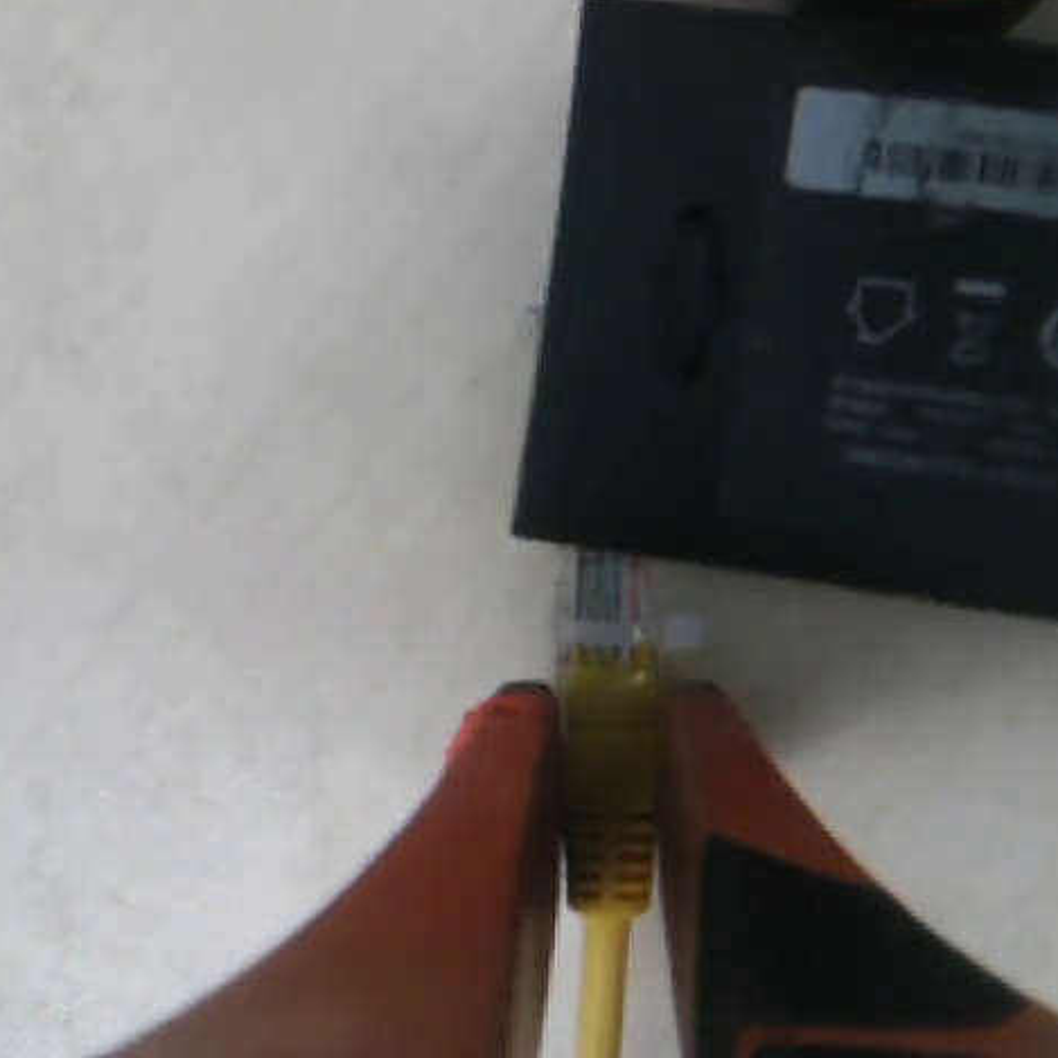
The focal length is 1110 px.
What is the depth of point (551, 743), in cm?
10.1
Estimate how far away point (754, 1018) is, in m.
0.063
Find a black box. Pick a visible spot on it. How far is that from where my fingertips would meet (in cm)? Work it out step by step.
Where the fingertips would meet: pixel (616, 762), depth: about 12.0 cm
Black box: pixel (944, 359), depth: about 10.5 cm
Forward = object depth - fingertip depth = 10.5 - 12.0 = -1.5 cm
Right of the fingertips: about 3.1 cm
Down from the fingertips: about -4.2 cm
Distance = sqrt(forward^2 + right^2 + down^2) = sqrt((-1.5)^2 + 3.1^2 + (-4.2)^2) = 5.4 cm
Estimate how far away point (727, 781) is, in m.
0.094
